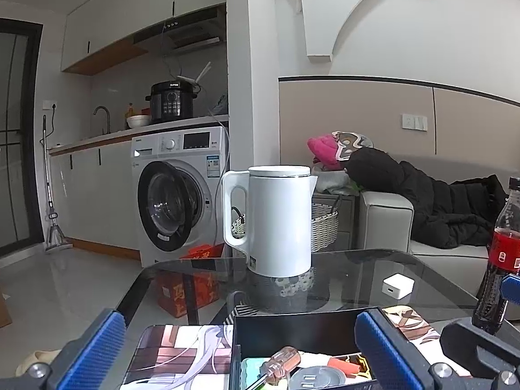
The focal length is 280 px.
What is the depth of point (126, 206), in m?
1.763
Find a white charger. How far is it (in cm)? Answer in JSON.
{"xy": [398, 285], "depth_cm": 44.3}
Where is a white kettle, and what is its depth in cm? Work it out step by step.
Pixel: (276, 243)
Edge pixels: (223, 221), (311, 221)
Span in the image = 311 - 223 = 88 px
Real span ≈ 18.6 cm
Distance = focal length × real span / span in the image = 280 × 18.6 / 88 = 59.2 cm
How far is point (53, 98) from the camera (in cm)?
190.4
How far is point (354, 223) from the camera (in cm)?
131.6
